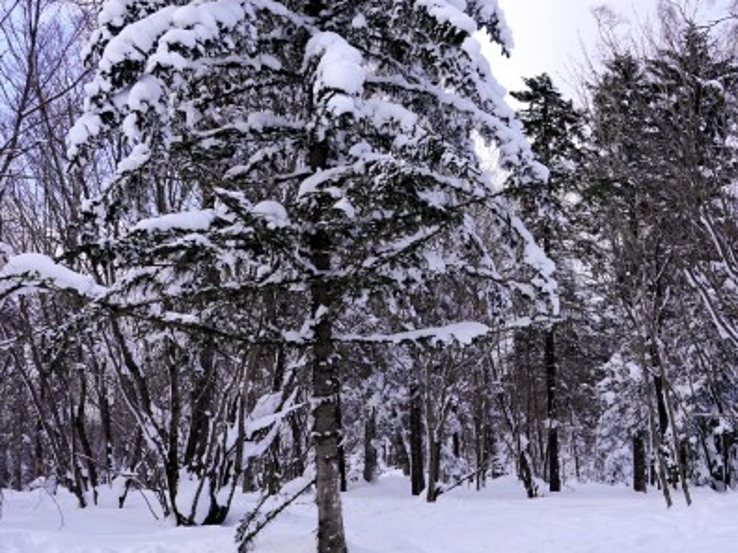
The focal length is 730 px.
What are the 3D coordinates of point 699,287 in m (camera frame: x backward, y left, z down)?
(-11.65, -5.50, 0.19)

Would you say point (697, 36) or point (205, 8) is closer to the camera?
point (205, 8)

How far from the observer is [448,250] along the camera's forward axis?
7563 mm

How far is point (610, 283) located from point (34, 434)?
24.1 m

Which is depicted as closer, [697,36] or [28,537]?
[28,537]

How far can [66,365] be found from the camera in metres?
15.1

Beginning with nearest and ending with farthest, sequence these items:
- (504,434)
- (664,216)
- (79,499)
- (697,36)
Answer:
(697,36) < (664,216) < (79,499) < (504,434)

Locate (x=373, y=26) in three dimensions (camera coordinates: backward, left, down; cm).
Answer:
(-722, -6, -247)

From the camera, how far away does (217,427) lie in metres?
10.5

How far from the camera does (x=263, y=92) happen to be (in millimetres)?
7680

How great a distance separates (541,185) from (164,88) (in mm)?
3323

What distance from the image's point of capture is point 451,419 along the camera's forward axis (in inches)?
1214

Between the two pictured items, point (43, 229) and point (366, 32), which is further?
point (43, 229)

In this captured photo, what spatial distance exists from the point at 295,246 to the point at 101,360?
31.1 feet

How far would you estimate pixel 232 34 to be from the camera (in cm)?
660

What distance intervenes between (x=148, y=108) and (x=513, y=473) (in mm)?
28862

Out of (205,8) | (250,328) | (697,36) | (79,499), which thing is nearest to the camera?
(205,8)

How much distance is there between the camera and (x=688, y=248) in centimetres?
1176

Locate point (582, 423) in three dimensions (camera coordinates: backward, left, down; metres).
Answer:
(-32.08, -9.62, 6.61)

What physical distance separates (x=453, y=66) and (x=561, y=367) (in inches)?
830

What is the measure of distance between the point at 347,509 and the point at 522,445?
593 centimetres

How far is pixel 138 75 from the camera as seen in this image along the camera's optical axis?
6.47 metres

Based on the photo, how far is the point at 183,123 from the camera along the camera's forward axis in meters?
7.06
